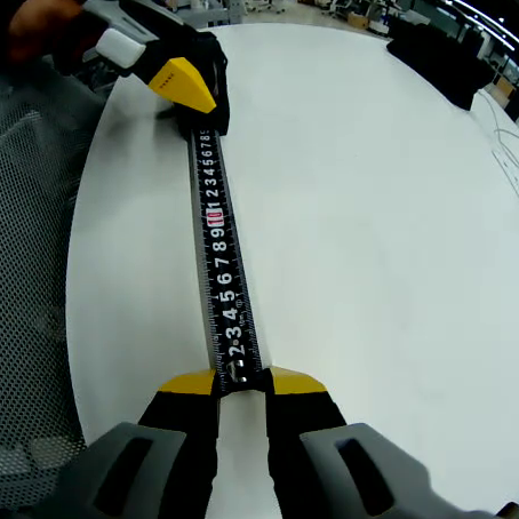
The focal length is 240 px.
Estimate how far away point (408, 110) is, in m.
0.22
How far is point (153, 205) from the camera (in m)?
0.17
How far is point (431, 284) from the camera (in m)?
0.14
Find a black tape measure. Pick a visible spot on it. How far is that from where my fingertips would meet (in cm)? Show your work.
Where the fingertips would meet: pixel (243, 367), depth ≈ 12.5 cm
Black tape measure: pixel (228, 309), depth ≈ 12.7 cm
Ahead = object depth - fingertip depth = 12.7 - 12.5 = 0.2 cm
Right of the fingertips ≈ -0.8 cm
Down from the fingertips ≈ -3.4 cm
Total distance = √(ahead² + right² + down²) = √(0.2² + (-0.8)² + (-3.4)²) = 3.5 cm
